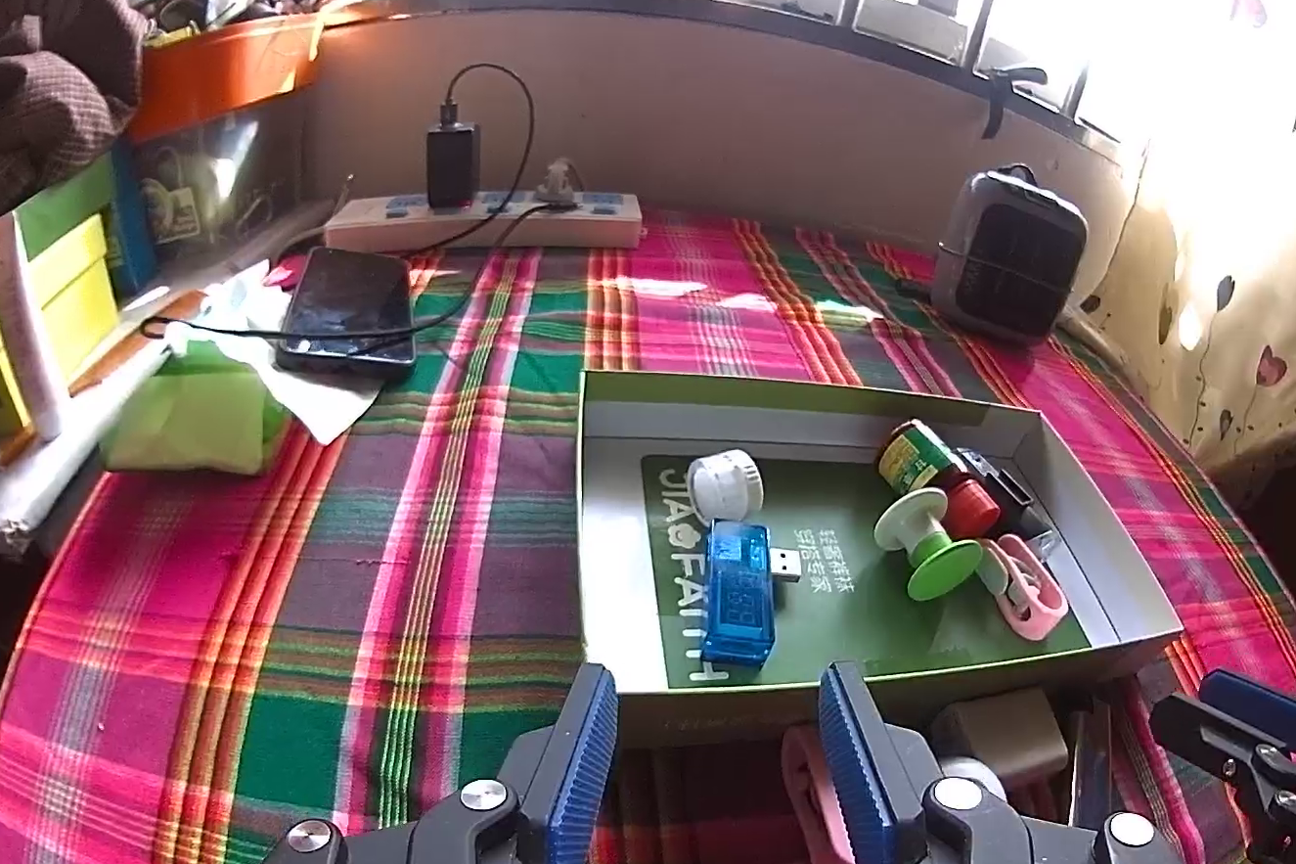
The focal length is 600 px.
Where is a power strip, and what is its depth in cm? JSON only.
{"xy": [402, 222], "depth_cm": 36.4}
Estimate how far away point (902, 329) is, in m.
0.402
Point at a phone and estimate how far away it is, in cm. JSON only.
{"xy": [348, 293], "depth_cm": 28.4}
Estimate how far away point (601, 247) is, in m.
0.419
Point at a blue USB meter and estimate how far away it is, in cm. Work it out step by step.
Position in the image: (739, 628)
Edge pixels: (708, 592), (771, 594)
Apparent size = √((771 - 708)² + (594 - 592)²) = 63 px
Actual size ≈ 2.1 cm
Distance = focal length · actual size / apparent size = 600 · 2.1 / 63 = 20.0 cm
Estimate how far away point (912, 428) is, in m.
0.253
